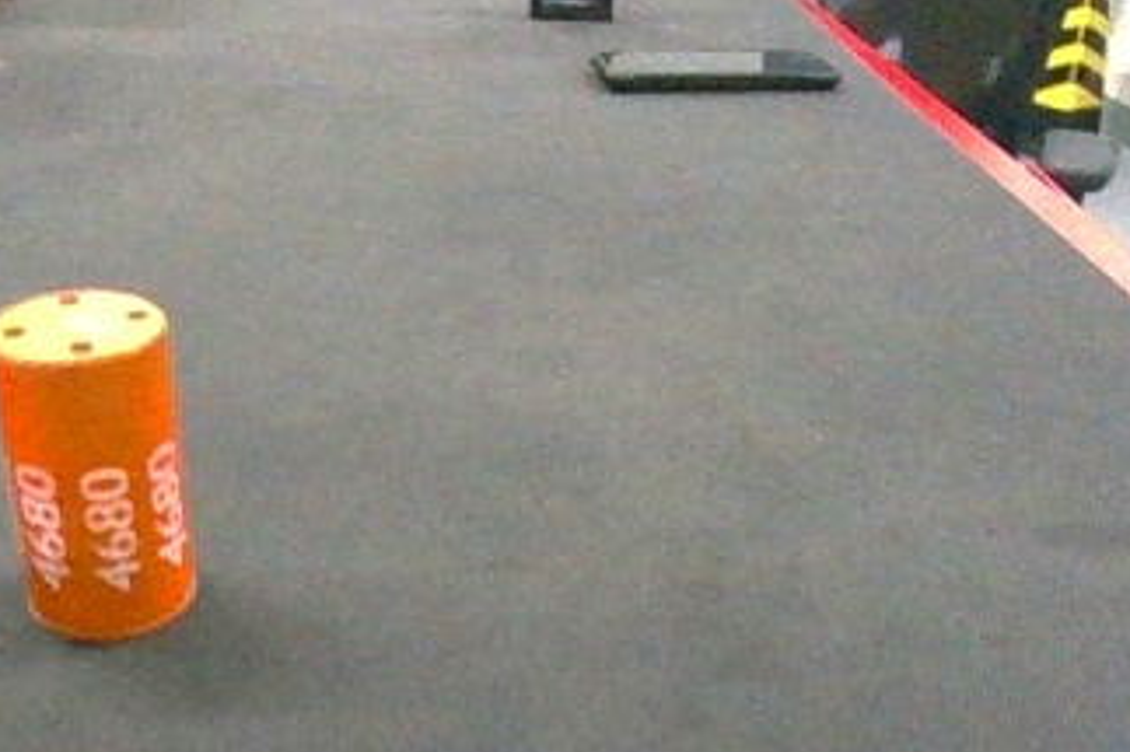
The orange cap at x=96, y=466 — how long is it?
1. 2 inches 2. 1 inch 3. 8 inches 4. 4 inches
4. 4 inches
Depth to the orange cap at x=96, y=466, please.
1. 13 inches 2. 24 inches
1. 13 inches
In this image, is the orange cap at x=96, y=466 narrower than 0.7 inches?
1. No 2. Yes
1. No
